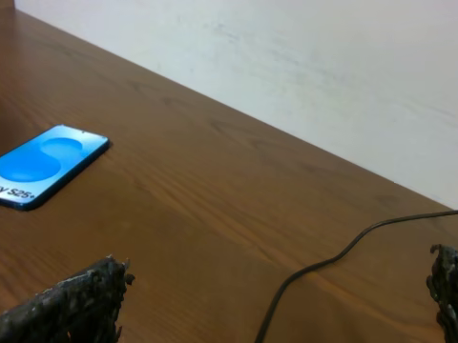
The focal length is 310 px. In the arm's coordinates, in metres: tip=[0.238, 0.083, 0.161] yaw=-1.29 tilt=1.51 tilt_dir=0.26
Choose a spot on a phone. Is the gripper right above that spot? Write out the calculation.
Phone: at (20, 179)
Spot straight below the gripper: below the picture
Error right in the picture ≈ -0.223 m
Error up in the picture ≈ 0.206 m
Picture right, in the arm's axes = (cos(yaw), sin(yaw)) = (cos(-1.29), sin(-1.29)) = (0.277, -0.961)
Picture up, in the arm's axes = (-sin(yaw), cos(yaw)) = (0.961, 0.277)
Move = error right * picture right + error up * picture up = -0.223 * (0.277, -0.961) + 0.206 * (0.961, 0.277) = (0.136, 0.271) m
Goal = tip + move = (0.238, 0.083) + (0.136, 0.271) = (0.374, 0.354) m
Length of the move = sqrt(0.136^2 + 0.271^2) = 0.303 m
Lined up (within 0.02 m)? 0.303 >= 0.02, so no
